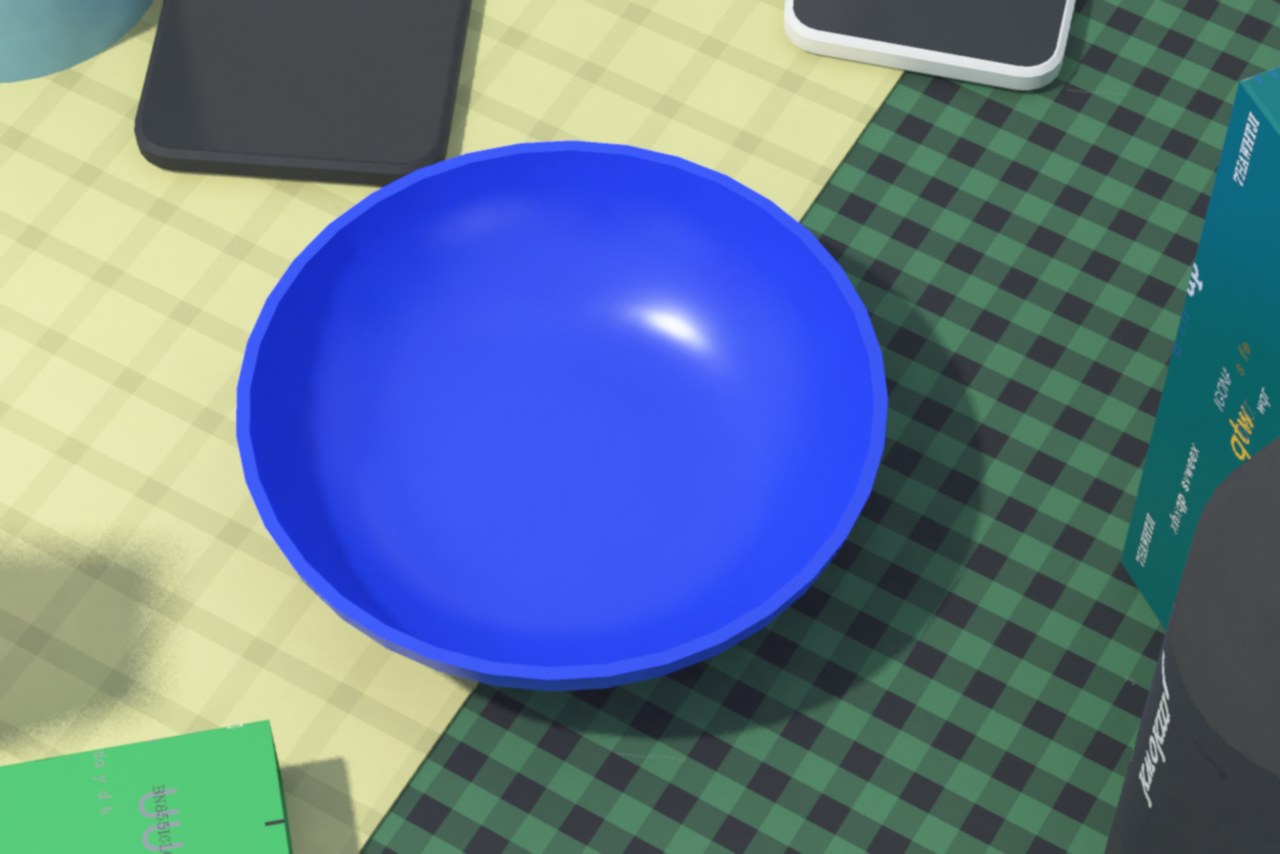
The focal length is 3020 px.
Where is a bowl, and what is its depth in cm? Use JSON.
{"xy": [561, 414], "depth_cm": 70.2}
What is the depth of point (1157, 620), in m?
0.677
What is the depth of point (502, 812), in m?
0.651
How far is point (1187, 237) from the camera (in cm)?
73.6
